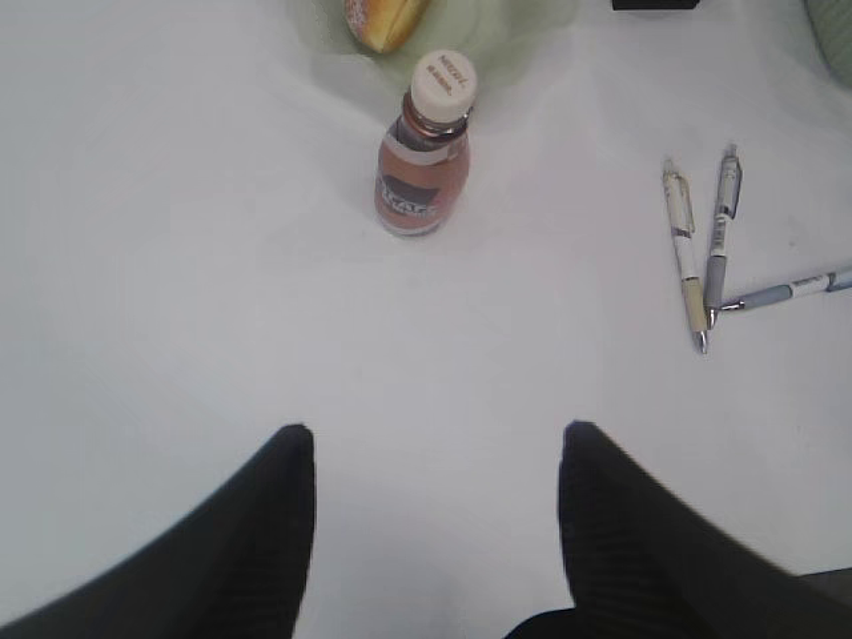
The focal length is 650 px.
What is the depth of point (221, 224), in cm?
45.9
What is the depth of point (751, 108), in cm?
52.9
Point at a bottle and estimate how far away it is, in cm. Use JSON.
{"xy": [424, 153], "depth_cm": 36.1}
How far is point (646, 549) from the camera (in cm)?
7.9
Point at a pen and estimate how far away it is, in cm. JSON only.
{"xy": [675, 185], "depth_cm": 50.2}
